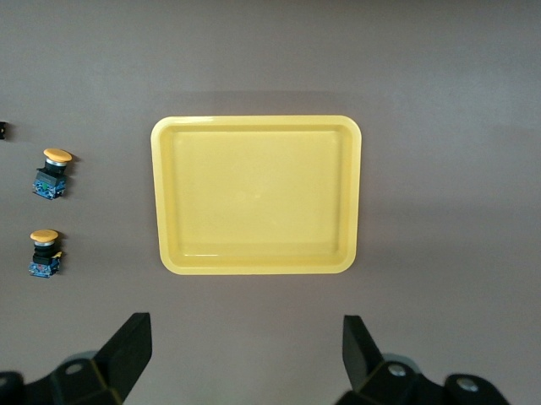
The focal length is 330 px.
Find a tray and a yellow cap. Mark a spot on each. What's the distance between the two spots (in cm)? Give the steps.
Tray: pixel (256, 191), depth ≈ 56.1 cm
Yellow cap: pixel (57, 155), depth ≈ 51.8 cm
Difference across the image ≈ 32.2 cm
Depth difference = 56.1 - 51.8 = 4.3 cm
Straight-line distance = sqrt(difference across the image^2 + depth difference^2) = sqrt(32.2^2 + 4.3^2) = 32.5 cm
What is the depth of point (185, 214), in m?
0.57
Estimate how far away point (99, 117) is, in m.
0.54
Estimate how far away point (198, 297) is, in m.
0.60
